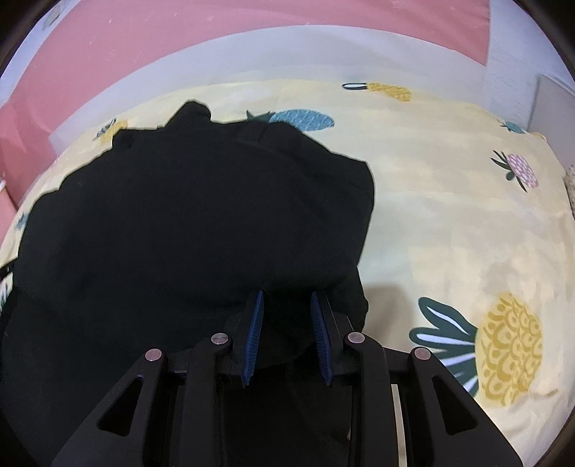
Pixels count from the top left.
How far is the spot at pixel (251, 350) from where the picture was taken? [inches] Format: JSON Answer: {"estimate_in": 2.9}
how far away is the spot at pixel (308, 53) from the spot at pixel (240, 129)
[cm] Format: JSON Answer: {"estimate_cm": 39.1}
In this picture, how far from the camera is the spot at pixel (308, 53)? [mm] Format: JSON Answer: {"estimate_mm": 397}
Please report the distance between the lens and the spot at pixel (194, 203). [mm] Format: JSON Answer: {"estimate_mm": 118}
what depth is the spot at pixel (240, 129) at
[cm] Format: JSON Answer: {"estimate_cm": 22.7}
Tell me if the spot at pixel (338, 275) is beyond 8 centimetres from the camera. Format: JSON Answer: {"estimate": true}
